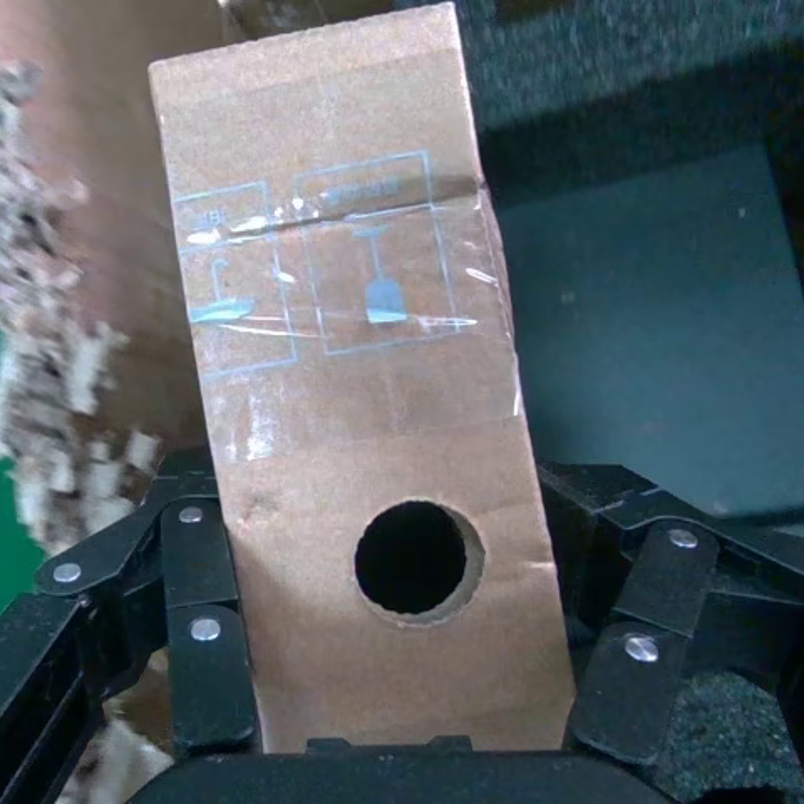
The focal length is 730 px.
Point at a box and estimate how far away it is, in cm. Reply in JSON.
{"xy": [330, 201], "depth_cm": 12.2}
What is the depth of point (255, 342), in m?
0.123
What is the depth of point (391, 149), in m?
0.121
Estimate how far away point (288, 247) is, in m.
0.123
